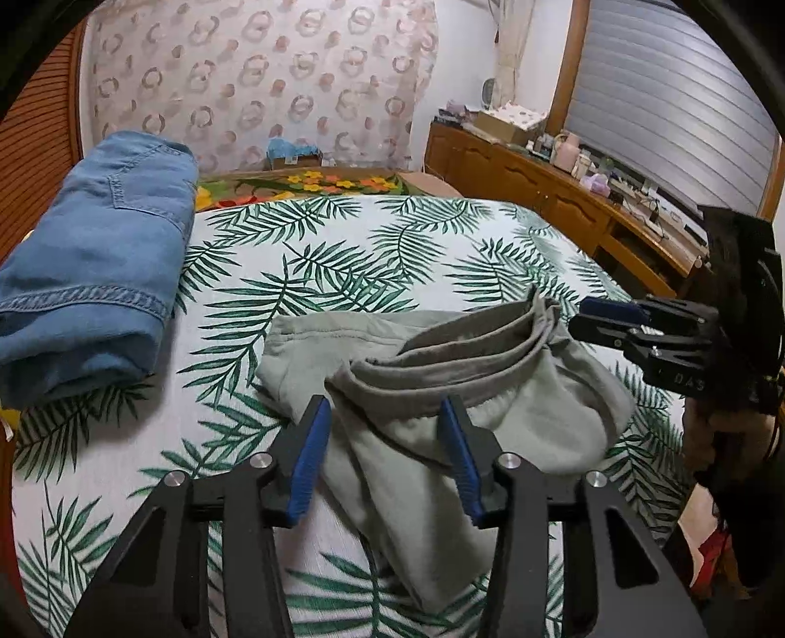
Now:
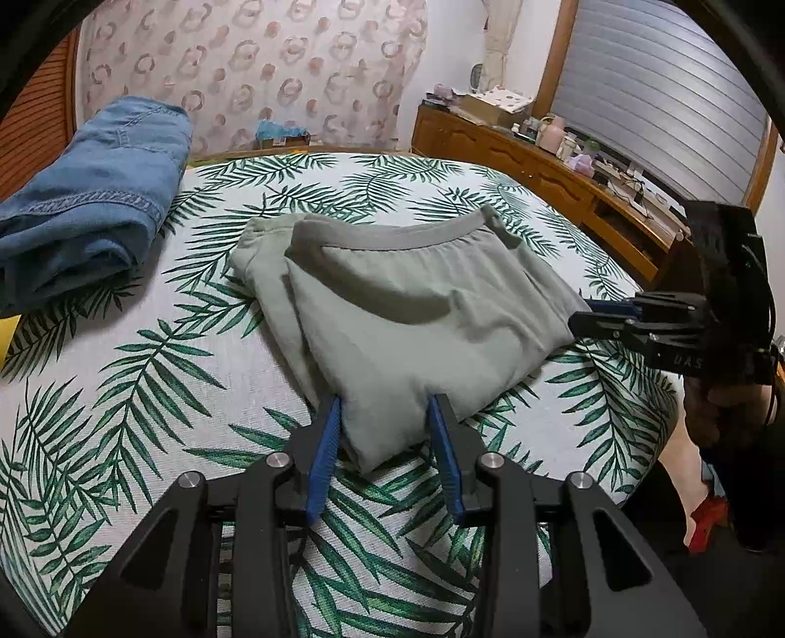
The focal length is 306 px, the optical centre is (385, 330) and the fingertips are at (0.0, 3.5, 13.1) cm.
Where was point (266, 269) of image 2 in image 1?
[302, 387]
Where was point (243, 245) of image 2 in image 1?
[271, 351]
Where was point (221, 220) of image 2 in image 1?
[238, 296]
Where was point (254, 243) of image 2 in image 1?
[284, 351]
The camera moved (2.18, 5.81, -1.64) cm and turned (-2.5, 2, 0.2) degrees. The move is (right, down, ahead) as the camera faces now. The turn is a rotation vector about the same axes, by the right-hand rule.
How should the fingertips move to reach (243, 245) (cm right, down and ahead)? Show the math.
In image 1: (271, 351)
Lens distortion: too large to triangulate
Depth ≈ 17.1 cm
Right of the camera ≈ -8.8 cm
Down from the camera ≈ -5.3 cm
From the fingertips = (right, down, depth) - fingertips = (-8.8, -5.3, 17.1) - (0.0, 3.5, 13.1) = (-8.8, -8.8, 4.0) cm
Is that point where the fingertips would close? no
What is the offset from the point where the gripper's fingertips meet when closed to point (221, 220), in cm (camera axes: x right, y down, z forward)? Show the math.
In image 1: (238, 296)
Lens distortion: too large to triangulate
Depth ≈ 21.6 cm
Right of the camera ≈ -13.6 cm
Down from the camera ≈ -9.2 cm
From the fingertips = (right, down, depth) - fingertips = (-13.6, -9.2, 21.6) - (0.0, 3.5, 13.1) = (-13.6, -12.7, 8.5) cm
Is that point where the fingertips would close? no
